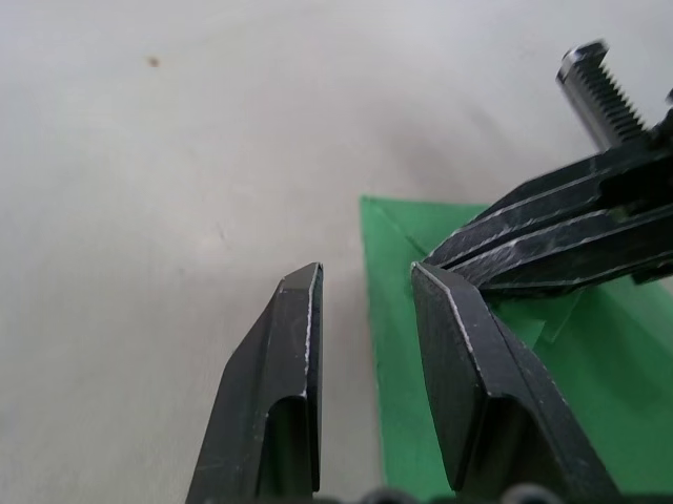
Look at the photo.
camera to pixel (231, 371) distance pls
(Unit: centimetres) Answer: 6.7 centimetres
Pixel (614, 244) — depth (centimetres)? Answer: 10.2 centimetres
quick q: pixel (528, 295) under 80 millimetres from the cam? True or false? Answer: false
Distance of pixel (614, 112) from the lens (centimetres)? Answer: 12.8 centimetres
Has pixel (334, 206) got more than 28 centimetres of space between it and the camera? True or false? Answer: false
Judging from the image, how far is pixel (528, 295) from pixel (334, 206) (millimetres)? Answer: 71 millimetres
